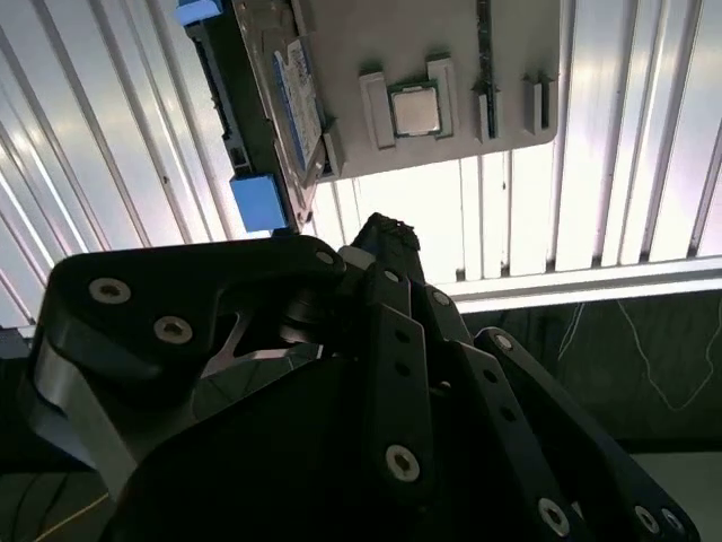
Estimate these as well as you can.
Input: please estimate depth for the surface at column 56, row 64
Use millimeters.
Output: 329 mm
Input: What is the Euclidean distance between the surface at column 139, row 367 and the surface at column 23, row 211, in millimeters?
Output: 429 mm
Input: I'd like to know how much farther the surface at column 547, row 28 is than the surface at column 392, row 350 from where the camera is. Use millimeters.
Output: 210 mm
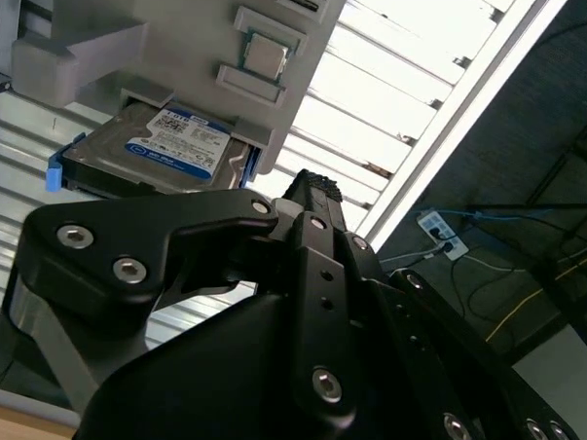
Input: please estimate depth for the surface at column 427, row 5
Use millimeters.
Output: 307 mm
Input: What is the Euclidean distance between the surface at column 427, row 5 and the surface at column 328, row 74, in millimeters?
Output: 94 mm
